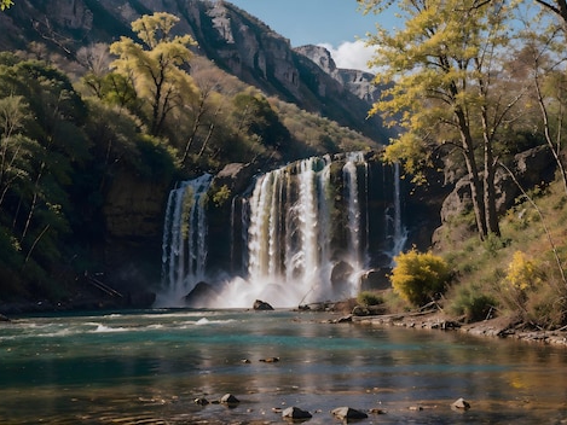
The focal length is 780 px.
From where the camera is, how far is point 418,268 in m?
27.2

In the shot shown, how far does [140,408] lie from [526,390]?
5456mm

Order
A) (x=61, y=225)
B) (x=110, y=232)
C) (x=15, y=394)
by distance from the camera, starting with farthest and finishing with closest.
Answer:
(x=110, y=232) > (x=61, y=225) > (x=15, y=394)

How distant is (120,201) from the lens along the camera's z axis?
203 feet

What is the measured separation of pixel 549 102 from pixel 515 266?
23.4 metres

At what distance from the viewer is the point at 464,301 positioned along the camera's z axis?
78.0 ft

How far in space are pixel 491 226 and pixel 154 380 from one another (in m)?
19.1

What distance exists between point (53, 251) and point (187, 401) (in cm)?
4268

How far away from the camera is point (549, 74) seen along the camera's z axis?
3474 cm

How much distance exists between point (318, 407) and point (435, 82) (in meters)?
18.8

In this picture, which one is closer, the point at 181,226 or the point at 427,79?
the point at 427,79

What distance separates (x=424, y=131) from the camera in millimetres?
30195

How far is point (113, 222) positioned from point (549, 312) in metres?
46.9

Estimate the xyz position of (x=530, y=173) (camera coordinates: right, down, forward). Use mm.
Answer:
(13040, -2077, 41342)

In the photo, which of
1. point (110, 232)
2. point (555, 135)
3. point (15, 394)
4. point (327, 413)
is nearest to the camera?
point (327, 413)

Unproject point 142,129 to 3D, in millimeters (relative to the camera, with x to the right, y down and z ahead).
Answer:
(-12331, -7218, 67915)

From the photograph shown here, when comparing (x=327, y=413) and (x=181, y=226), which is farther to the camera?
(x=181, y=226)

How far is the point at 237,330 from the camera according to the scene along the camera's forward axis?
88.8 feet

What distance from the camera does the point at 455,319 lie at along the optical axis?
24319mm

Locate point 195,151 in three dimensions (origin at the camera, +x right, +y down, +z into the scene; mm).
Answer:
(-8564, -5923, 75629)

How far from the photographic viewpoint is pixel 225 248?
2349 inches

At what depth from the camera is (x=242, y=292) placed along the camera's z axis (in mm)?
56293

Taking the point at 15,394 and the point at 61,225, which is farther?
the point at 61,225
